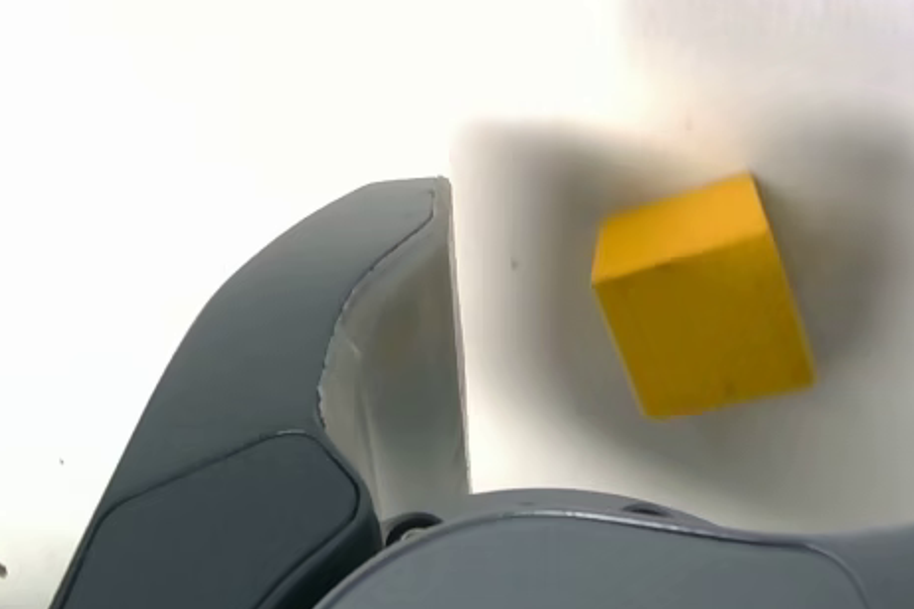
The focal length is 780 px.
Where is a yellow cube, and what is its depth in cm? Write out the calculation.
Location: (699, 295)
Opposite edges: (665, 201), (729, 404)
Span in the image = √((729 − 665)² + (404 − 201)²) = 213 px
True span ≈ 5.3 cm
Depth = focal length × true span / span in the image = 780 × 5.3 / 213 = 19.4 cm
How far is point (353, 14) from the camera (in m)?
0.20
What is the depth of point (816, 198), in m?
0.20
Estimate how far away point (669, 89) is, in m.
0.19
